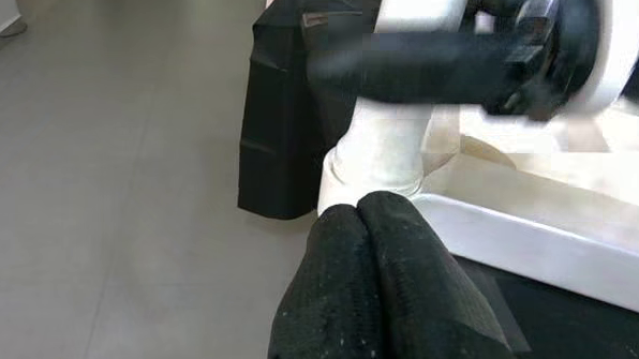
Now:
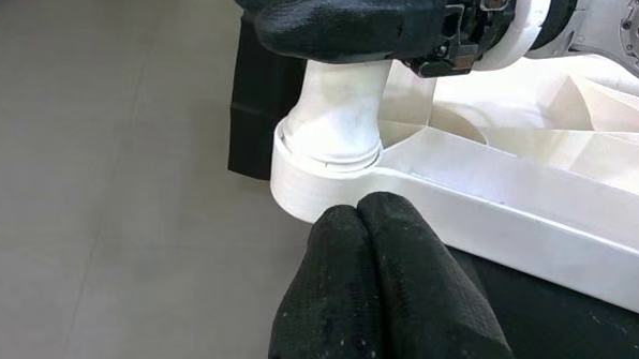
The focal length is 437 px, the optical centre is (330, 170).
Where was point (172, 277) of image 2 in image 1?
[182, 316]
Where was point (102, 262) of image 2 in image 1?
[112, 303]
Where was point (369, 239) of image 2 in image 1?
on the gripper
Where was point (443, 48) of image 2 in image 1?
moved
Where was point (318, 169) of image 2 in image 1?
hidden
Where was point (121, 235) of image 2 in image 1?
[131, 275]
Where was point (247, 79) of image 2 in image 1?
[256, 118]
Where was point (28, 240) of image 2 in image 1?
[38, 282]
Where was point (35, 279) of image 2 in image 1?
[45, 322]
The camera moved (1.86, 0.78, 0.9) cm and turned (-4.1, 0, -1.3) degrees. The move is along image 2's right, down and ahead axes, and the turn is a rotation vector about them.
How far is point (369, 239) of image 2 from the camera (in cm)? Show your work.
In image 1: it moves with the camera, so can't triangulate
Depth by eye ~ 7.9 cm
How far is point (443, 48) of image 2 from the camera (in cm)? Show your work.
In image 1: it moved, so can't triangulate
Depth by eye ~ 15.2 cm
